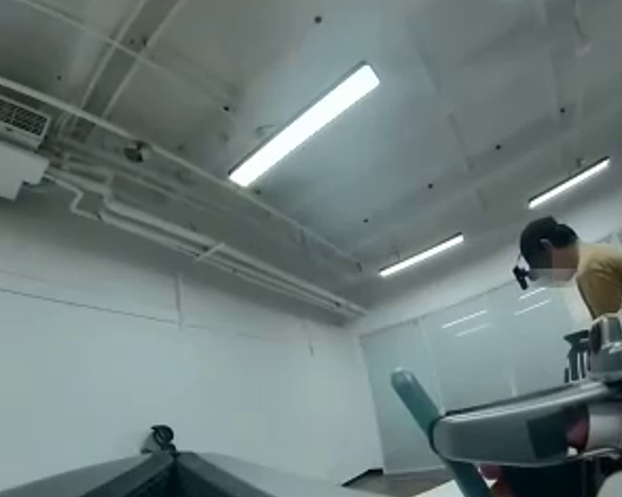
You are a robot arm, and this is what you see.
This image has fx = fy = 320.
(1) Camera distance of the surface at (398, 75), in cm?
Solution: 264.3
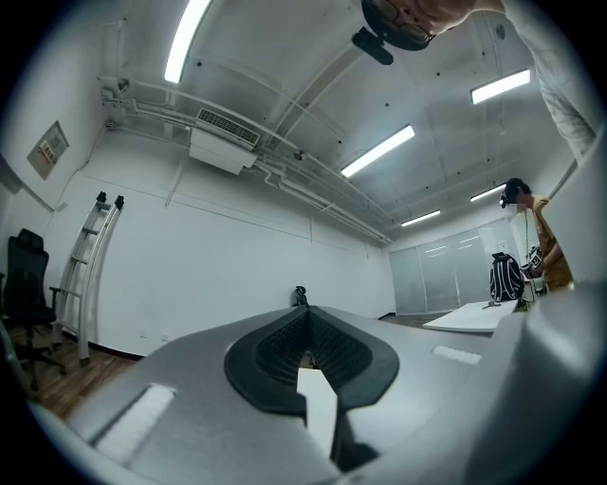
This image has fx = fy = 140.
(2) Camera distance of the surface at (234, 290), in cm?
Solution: 180.5
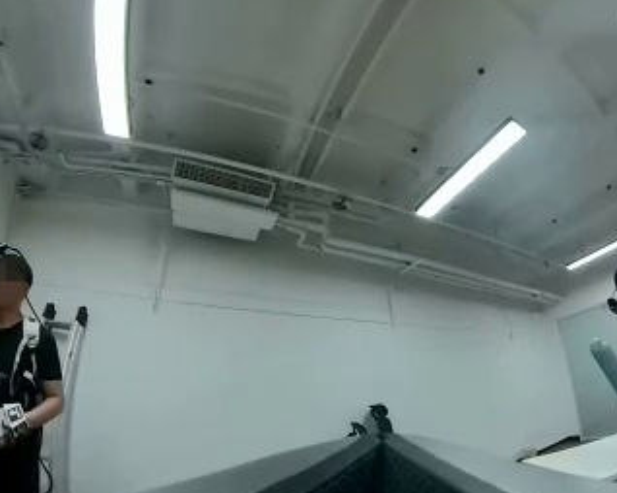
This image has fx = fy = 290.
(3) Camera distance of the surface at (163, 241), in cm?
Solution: 255.0
